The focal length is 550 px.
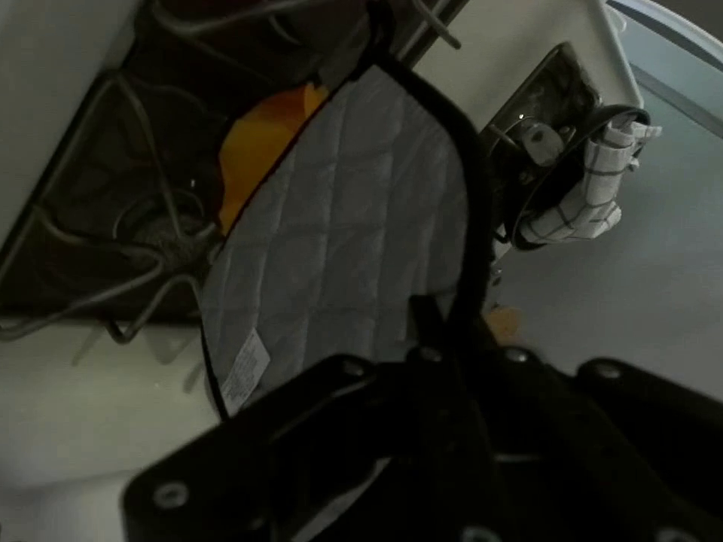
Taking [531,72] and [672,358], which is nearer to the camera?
[531,72]

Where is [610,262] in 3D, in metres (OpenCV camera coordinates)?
(0.360, -0.013, 0.820)

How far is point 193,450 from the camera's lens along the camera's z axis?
9.3cm

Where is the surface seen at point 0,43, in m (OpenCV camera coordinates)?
(-0.180, -0.114, 0.269)

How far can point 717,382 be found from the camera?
730mm

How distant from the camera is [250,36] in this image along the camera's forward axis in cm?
34.0

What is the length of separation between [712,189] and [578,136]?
12.12 inches

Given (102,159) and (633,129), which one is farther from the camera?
(633,129)

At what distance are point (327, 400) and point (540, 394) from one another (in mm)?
41

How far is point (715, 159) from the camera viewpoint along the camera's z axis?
0.763 meters

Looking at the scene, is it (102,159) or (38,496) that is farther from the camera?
(38,496)

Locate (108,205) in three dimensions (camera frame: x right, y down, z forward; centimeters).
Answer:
(-17.3, -4.5, 37.0)

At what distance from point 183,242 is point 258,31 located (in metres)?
0.170

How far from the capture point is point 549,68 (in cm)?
58.7

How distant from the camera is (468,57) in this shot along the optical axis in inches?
19.81

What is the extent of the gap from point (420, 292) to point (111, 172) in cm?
27.1

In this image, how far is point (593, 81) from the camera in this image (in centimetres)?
63.1

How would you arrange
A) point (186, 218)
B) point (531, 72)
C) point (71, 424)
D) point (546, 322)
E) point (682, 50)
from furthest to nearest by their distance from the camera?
point (546, 322)
point (682, 50)
point (531, 72)
point (71, 424)
point (186, 218)

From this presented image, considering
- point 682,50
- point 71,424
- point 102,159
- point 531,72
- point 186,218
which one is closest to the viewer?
point 102,159

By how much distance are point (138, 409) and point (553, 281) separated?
621 millimetres

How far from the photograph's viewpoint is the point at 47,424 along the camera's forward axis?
1.581 ft

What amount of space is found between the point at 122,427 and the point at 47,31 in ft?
1.260

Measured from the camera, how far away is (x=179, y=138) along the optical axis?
366 mm
